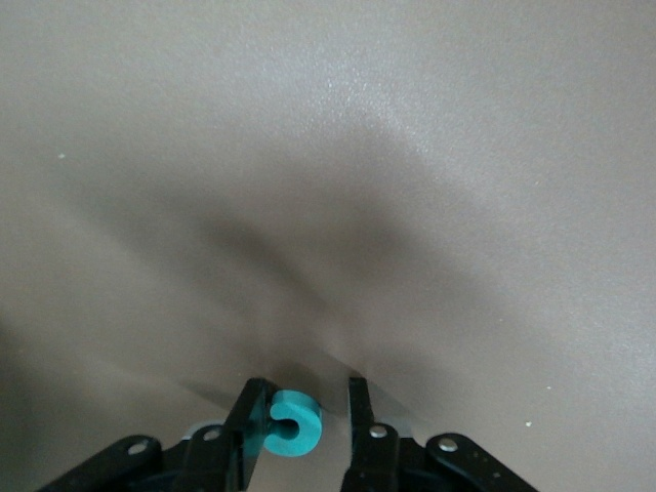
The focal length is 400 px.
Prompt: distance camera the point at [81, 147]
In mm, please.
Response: It's roughly 135 millimeters from the lens.

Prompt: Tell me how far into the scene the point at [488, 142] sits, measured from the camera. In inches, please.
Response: It's roughly 5.3 inches from the lens.

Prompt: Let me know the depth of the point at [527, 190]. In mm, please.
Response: 139 millimeters.

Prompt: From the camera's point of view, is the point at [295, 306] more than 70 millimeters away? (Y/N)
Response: Y

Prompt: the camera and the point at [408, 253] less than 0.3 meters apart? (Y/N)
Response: Y

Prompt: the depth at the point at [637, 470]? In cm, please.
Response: That's 16.6 centimeters.

